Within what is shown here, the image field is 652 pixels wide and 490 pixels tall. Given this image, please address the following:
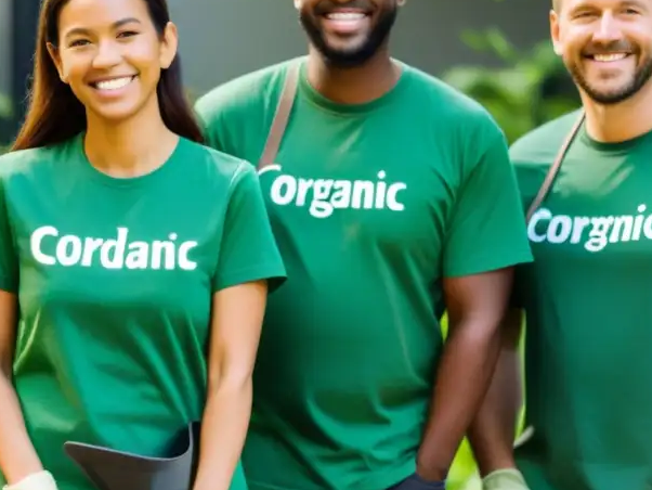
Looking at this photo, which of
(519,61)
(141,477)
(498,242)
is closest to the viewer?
(141,477)

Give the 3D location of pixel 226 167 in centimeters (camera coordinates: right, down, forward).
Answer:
(-20, -15, 319)

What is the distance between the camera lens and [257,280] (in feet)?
10.2

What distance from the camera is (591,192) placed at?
3570 millimetres

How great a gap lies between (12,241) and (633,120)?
138 cm

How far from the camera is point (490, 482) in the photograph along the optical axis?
3610mm

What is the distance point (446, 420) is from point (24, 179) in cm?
107

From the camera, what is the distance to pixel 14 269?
3.16 m

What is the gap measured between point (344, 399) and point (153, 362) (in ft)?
1.94

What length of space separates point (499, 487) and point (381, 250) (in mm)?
580

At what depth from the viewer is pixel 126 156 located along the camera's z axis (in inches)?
125

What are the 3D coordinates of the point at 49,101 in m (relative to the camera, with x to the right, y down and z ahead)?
(-0.56, -0.29, 3.27)

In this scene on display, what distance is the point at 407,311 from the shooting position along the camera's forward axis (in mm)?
3556

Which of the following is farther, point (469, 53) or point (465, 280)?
point (469, 53)

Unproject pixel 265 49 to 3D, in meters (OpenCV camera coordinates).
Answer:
(-0.35, -1.15, 9.45)

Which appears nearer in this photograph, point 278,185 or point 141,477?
point 141,477

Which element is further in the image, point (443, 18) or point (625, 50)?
point (443, 18)

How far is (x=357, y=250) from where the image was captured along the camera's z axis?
351cm

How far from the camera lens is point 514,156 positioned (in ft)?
12.4

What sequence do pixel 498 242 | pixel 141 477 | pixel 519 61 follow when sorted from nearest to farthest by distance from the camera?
1. pixel 141 477
2. pixel 498 242
3. pixel 519 61

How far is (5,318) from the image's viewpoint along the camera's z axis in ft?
10.4

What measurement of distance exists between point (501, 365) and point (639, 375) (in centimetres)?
41

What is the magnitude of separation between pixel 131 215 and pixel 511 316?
3.53ft
